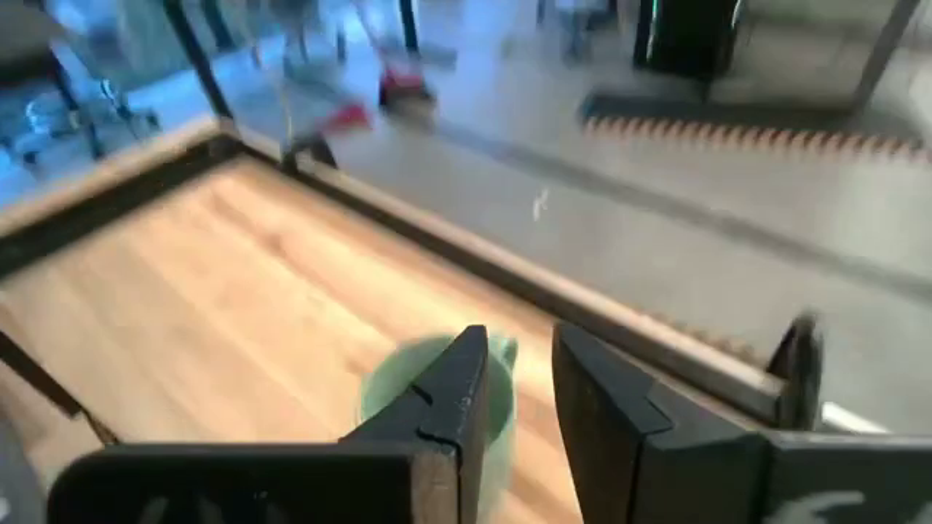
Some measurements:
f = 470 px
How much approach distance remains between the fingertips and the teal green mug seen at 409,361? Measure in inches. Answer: 6.0 inches
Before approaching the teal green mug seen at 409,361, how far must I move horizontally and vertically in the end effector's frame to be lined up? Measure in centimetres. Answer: Left by 5.1 centimetres, down by 10.2 centimetres
